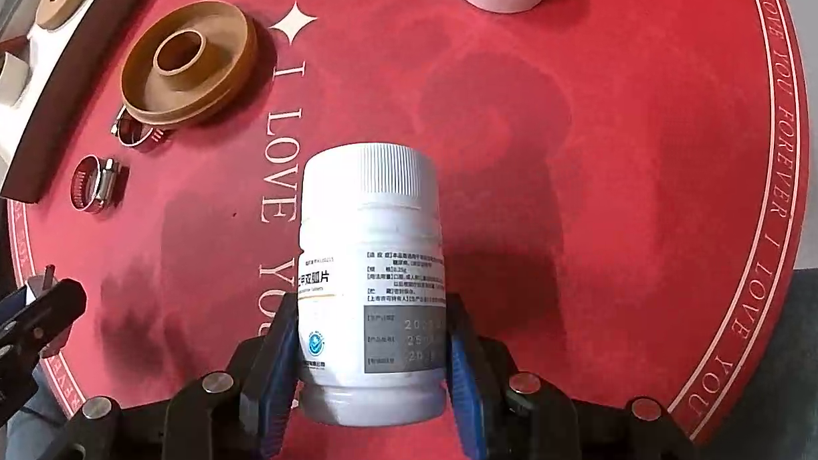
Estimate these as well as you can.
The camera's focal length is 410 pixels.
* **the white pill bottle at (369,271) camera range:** 9.2 cm.
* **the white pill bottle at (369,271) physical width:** 3.6 cm.
